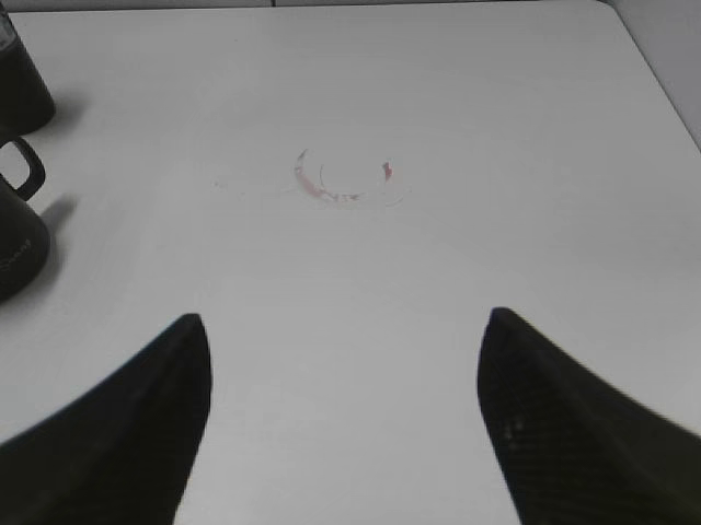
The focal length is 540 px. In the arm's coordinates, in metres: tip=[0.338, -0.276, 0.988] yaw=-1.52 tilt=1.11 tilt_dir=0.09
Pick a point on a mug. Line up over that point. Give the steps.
Mug: at (25, 240)
Spot straight below the gripper: below the picture
Gap right in the picture ~ -0.230 m
Gap up in the picture ~ 0.185 m
Picture right, in the arm's axes = (cos(yaw), sin(yaw)) = (cos(-1.52), sin(-1.52)) = (0.051, -0.999)
Picture up, in the arm's axes = (-sin(yaw), cos(yaw)) = (0.999, 0.051)
Move = gap right * picture right + gap up * picture up = -0.230 * (0.051, -0.999) + 0.185 * (0.999, 0.051) = (0.173, 0.239) m
Target = tip + move = (0.338, -0.276) + (0.173, 0.239) = (0.511, -0.037) m
Length of the move = sqrt(0.173**2 + 0.239**2) = 0.295 m
Lined up to begin with (within 0.02 m)? 0.295 >= 0.02, so no
